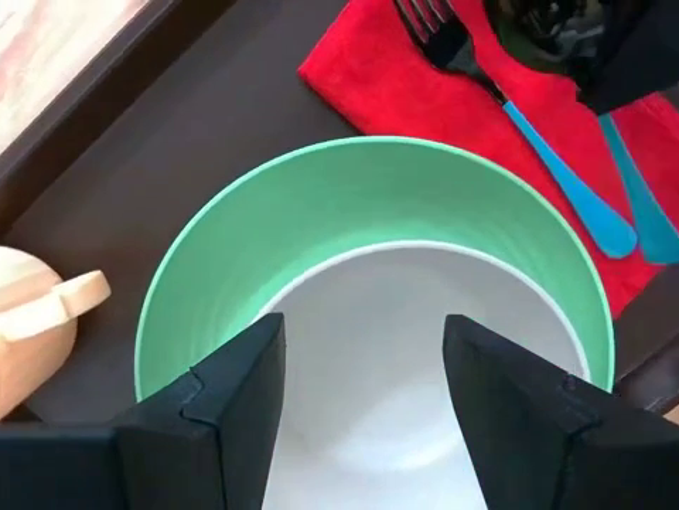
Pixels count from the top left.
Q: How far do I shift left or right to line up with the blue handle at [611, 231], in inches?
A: 5.8 in right
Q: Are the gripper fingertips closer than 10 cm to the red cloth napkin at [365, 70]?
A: No
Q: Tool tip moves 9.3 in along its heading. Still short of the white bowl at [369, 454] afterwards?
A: No
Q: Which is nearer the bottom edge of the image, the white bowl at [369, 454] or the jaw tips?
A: The white bowl at [369, 454]
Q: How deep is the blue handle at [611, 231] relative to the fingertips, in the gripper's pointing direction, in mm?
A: About 151 mm
